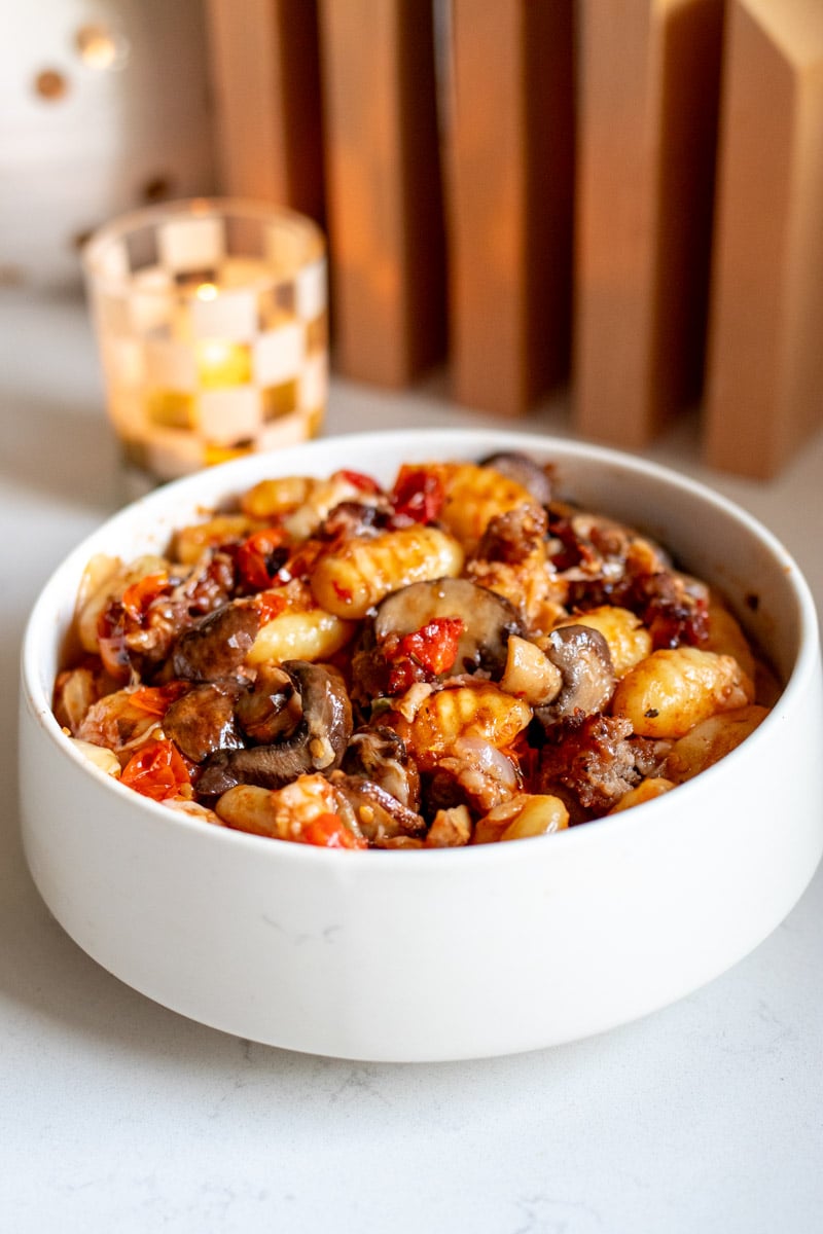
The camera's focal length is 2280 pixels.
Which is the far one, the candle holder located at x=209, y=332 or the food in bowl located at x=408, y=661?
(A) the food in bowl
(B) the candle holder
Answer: (B) the candle holder
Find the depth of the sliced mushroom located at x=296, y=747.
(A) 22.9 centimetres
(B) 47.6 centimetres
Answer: (B) 47.6 centimetres
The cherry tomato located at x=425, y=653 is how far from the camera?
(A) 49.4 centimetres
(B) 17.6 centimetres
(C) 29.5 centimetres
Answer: (A) 49.4 centimetres
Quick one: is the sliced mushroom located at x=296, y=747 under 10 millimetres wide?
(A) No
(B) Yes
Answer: (A) No
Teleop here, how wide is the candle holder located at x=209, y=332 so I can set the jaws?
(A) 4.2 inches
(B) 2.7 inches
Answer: (B) 2.7 inches
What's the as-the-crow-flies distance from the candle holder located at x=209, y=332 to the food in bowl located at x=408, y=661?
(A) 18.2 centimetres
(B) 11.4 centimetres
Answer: (A) 18.2 centimetres
